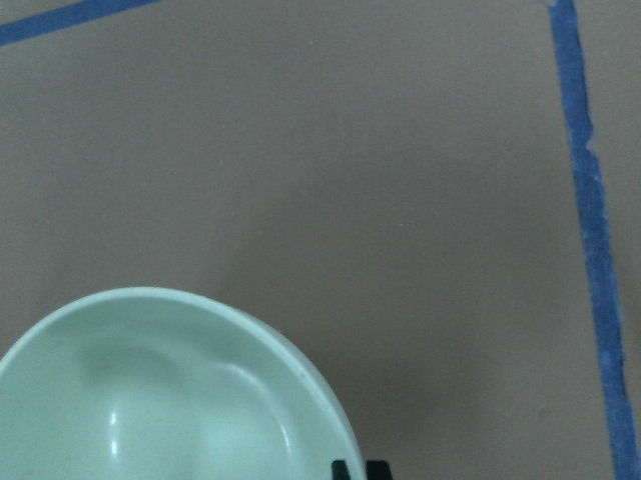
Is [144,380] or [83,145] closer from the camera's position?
[144,380]

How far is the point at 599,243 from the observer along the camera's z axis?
7.01 inches

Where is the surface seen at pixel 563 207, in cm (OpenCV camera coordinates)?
(9.4, -1.2, 18.0)

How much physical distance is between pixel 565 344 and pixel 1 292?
262mm

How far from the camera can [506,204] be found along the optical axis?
18.4 centimetres

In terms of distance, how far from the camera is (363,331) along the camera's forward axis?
0.646 ft

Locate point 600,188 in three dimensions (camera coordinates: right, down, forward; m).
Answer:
(0.107, -0.019, 0.177)

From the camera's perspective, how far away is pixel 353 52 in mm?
194

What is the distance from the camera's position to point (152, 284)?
0.216 metres

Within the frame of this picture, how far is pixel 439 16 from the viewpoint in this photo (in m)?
0.187

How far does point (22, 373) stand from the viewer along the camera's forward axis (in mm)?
176

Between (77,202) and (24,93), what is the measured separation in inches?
2.41

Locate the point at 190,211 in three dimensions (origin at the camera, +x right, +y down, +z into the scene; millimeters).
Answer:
(-60, -12, 211)

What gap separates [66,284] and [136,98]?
0.314 ft

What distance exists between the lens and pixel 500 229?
18.5 centimetres

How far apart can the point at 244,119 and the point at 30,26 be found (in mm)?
121

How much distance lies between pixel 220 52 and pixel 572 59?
5.69 inches

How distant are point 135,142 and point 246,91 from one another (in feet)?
0.191

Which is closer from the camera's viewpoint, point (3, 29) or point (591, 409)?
point (591, 409)

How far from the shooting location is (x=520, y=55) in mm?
181

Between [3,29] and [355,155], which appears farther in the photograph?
[3,29]
